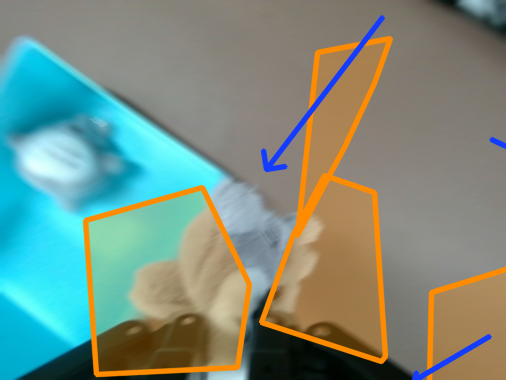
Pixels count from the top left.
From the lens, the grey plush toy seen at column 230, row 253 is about 0.138 metres away.
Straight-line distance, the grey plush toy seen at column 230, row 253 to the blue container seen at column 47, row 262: 0.378 metres.
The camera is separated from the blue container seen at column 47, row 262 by 0.402 metres.
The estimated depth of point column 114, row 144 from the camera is 0.388 metres.
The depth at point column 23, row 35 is 0.389 metres.
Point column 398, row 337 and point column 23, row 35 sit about 0.607 metres from each other.
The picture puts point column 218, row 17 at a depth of 0.372 metres.
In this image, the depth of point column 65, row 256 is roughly 0.399 metres.
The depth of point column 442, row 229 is 0.366 metres.
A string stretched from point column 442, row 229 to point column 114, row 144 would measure 0.419 metres.
